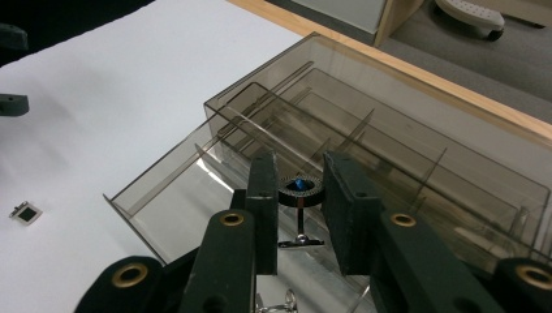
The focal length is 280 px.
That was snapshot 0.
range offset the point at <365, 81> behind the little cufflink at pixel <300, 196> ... 16.5 centimetres
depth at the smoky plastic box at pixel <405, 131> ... 25.4 centimetres
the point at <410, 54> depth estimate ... 142.7 centimetres
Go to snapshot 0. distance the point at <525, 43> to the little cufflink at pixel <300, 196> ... 200.2 centimetres
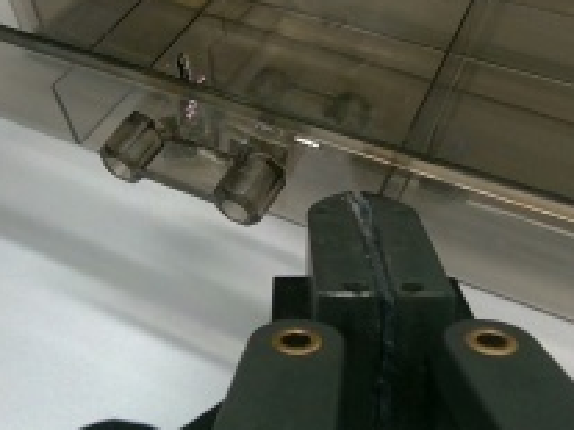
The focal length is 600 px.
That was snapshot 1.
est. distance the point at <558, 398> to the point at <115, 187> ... 14.3 centimetres
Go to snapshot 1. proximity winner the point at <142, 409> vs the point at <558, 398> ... the point at <558, 398>
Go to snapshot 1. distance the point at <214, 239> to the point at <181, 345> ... 3.2 centimetres
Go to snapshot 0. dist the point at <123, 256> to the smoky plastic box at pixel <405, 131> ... 27.1 centimetres
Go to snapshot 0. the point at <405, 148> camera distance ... 26.0 centimetres
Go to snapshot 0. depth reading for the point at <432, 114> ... 23.2 centimetres
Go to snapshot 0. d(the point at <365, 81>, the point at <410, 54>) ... 139.0 centimetres
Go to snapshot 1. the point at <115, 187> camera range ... 17.6 centimetres
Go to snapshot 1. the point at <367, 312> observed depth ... 7.5 centimetres
